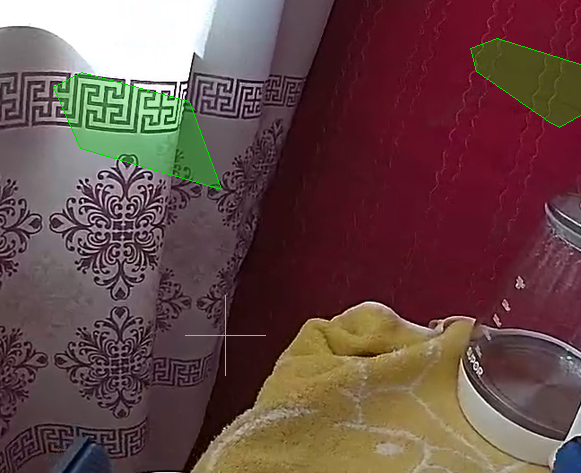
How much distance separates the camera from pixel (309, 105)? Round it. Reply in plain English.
Its depth is about 0.90 m.

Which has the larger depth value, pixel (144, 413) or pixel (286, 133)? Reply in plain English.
I'd go with pixel (286, 133).

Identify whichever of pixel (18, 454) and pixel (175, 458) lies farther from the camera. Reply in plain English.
The farther one is pixel (175, 458).

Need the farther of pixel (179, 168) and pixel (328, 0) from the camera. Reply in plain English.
I think pixel (328, 0).

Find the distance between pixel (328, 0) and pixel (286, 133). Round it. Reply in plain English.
About 0.23 m.

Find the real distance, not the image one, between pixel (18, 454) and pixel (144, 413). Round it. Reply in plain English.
About 0.17 m, straight-line.

